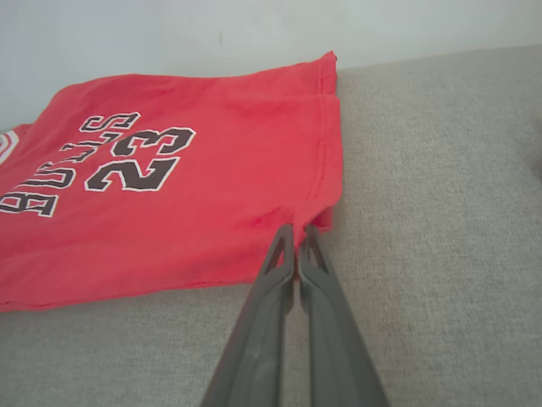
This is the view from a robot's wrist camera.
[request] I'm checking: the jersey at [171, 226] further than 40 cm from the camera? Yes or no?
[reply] No
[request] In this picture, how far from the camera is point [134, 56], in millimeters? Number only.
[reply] 498
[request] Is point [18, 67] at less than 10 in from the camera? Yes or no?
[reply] No
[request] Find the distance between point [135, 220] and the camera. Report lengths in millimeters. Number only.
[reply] 215
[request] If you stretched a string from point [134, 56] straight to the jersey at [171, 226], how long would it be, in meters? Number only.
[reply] 0.420
